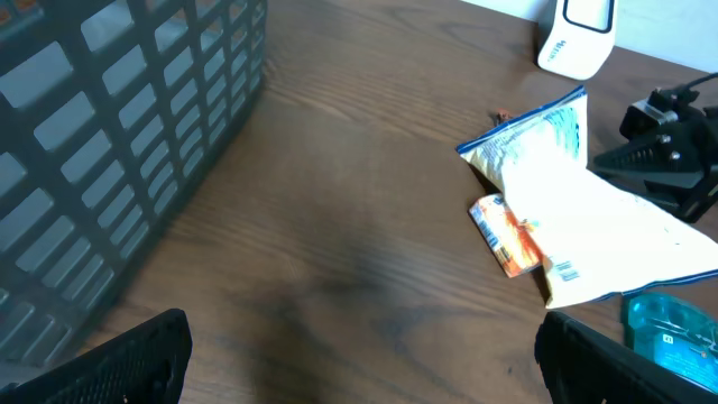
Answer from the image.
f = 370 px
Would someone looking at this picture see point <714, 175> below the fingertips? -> no
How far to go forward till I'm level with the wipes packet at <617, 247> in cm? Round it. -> 18
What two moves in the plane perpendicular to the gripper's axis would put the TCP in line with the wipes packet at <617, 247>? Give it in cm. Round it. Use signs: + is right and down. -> 21, 9
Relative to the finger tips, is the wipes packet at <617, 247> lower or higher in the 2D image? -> higher
